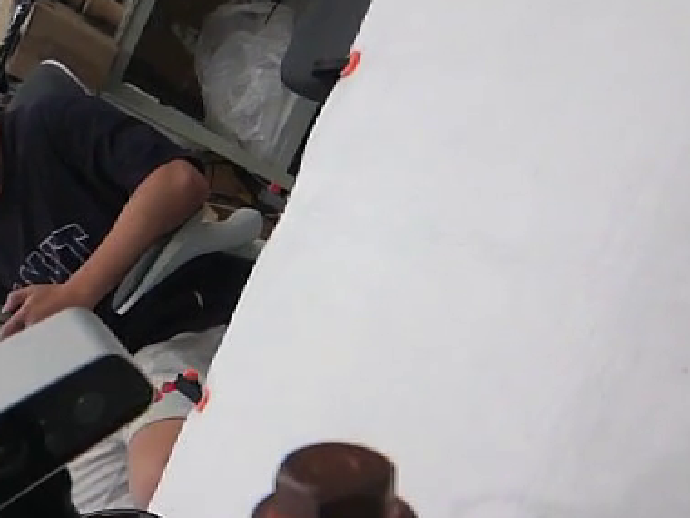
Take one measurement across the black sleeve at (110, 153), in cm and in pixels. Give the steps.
Real size ≈ 11.1 cm
Edges: (97, 177), (130, 117)
Apparent size = √((130 − 97)² + (177 − 117)²) = 68 px
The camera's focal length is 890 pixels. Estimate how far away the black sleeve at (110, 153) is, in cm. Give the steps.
Distance = focal length × real size / apparent size = 890 × 11.1 / 68 = 145.3 cm
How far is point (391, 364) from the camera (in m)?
0.50
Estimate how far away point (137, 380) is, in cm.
16.7
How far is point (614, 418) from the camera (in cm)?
35.2
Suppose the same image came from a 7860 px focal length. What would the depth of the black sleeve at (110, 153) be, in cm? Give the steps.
Distance = focal length × real size / apparent size = 7860 × 11.1 / 68 = 1283.0 cm
